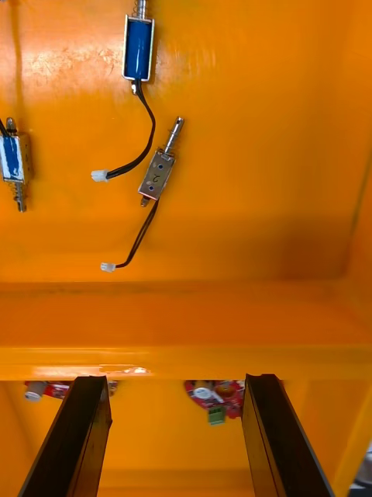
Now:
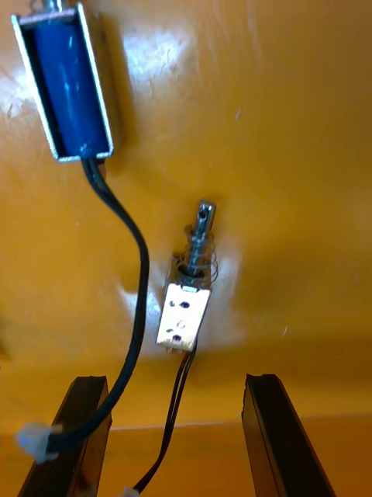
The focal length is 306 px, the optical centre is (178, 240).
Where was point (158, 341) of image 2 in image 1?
[140, 189]
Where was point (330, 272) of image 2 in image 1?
[230, 174]
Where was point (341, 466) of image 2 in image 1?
[221, 298]
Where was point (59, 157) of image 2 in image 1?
[124, 76]
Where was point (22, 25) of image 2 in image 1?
[128, 19]
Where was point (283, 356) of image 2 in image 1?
[201, 227]
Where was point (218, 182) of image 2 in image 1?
[187, 112]
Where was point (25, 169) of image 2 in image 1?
[96, 82]
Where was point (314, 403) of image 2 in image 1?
[213, 267]
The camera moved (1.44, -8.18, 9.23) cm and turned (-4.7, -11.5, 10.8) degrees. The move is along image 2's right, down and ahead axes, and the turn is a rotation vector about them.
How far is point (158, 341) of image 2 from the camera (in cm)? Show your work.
In image 1: (140, 189)
Lens distortion: small
With the camera's turn undone = (140, 189) rotated by (4.7, 11.5, -10.8) degrees = (190, 166)
Disparity in y = 166 - 341 = -175 px
Pixels from centre = 166 - 240 = -74 px
Depth = (focal length * move down - pixels from centre * move ahead) / disparity = (306 * (-8.18) - (-74) * 9.23) / (-175) = (-2503.08 - (-683.02)) / (-175) = -1820.06 / (-175) = 10.4 cm
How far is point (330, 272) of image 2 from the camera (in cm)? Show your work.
In image 1: (230, 174)
Lens distortion: small
With the camera's turn undone = (230, 174) rotated by (4.7, 11.5, -10.8) degrees = (281, 128)
Disparity in y = 128 - 272 = -144 px
Pixels from centre = 128 - 240 = -112 px
Depth = (focal length * move down - pixels from centre * move ahead) / disparity = (306 * (-8.18) - (-112) * 9.23) / (-144) = (-2503.08 - (-1033.76)) / (-144) = -1469.32 / (-144) = 10.2 cm
